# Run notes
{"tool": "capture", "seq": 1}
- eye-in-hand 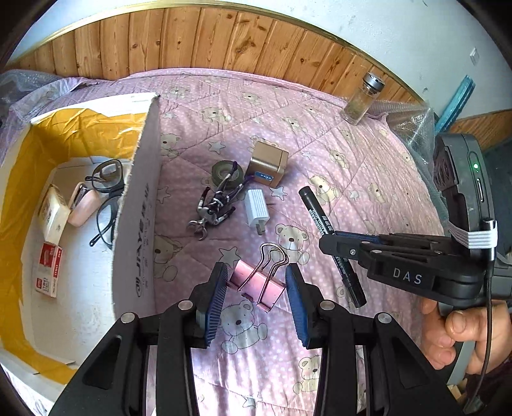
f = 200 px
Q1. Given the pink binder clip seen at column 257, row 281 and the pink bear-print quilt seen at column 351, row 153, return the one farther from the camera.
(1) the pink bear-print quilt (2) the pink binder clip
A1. 1

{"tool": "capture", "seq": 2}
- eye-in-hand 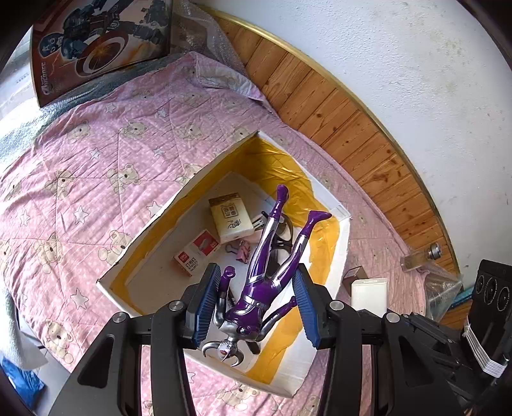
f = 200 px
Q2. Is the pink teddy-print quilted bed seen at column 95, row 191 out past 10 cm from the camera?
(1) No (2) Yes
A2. 2

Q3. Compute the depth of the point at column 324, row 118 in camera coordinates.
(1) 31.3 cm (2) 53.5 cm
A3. 2

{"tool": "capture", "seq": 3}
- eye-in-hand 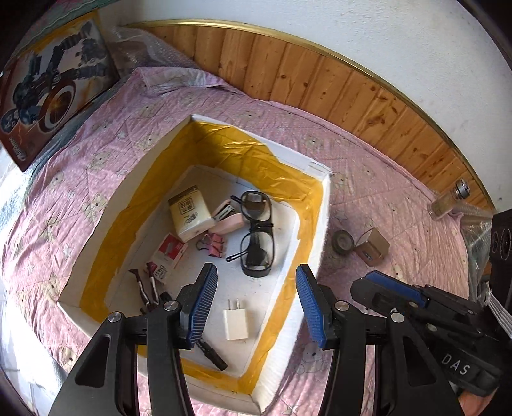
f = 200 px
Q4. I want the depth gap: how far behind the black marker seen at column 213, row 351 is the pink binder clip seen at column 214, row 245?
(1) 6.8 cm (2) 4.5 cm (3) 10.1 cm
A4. 1

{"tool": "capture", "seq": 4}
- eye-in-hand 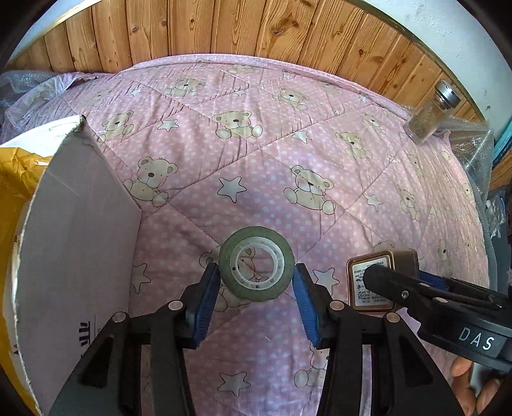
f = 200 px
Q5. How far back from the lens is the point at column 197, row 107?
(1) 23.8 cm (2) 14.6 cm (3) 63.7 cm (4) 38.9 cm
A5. 1

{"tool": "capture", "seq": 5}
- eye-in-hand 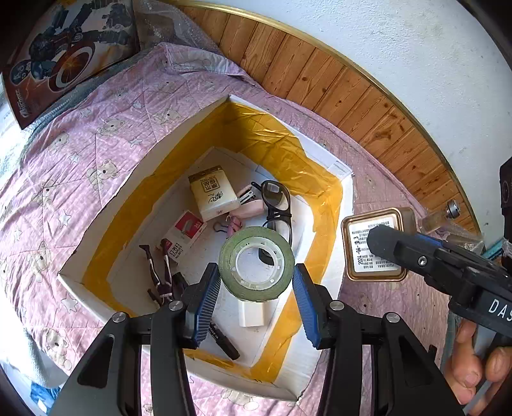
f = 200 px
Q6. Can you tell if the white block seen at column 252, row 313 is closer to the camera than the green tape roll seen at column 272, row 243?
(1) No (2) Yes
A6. 1

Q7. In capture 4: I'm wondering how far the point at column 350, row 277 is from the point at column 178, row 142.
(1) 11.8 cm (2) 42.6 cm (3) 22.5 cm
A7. 3

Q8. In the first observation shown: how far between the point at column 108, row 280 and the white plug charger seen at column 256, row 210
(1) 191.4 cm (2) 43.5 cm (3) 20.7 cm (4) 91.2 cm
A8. 3

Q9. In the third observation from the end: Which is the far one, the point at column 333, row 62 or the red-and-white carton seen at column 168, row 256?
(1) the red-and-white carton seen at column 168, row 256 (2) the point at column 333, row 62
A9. 2

